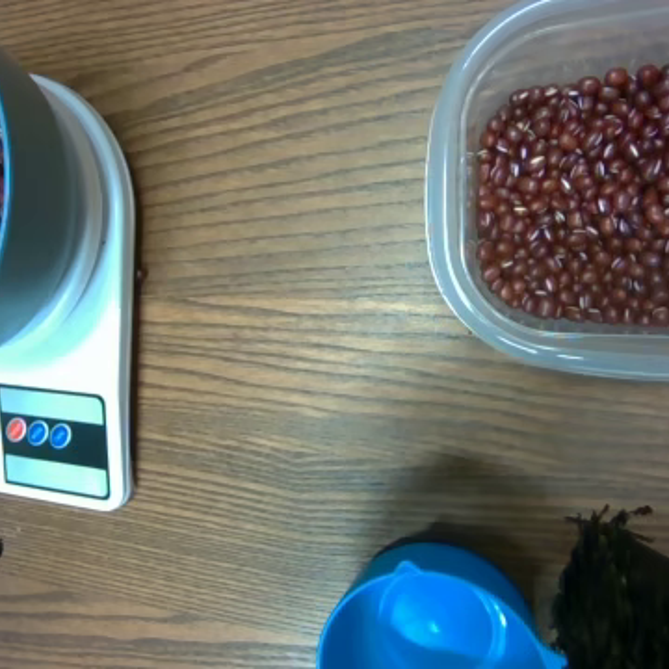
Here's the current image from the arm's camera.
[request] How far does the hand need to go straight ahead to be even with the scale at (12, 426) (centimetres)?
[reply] 19.7
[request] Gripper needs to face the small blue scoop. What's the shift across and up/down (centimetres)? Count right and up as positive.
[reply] (6.6, -15.2)
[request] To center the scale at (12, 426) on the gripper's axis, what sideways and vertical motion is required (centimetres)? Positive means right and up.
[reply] (-14.5, -10.8)
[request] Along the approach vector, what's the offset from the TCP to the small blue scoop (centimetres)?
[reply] 11.9
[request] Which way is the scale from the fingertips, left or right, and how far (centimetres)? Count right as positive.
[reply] -14.5
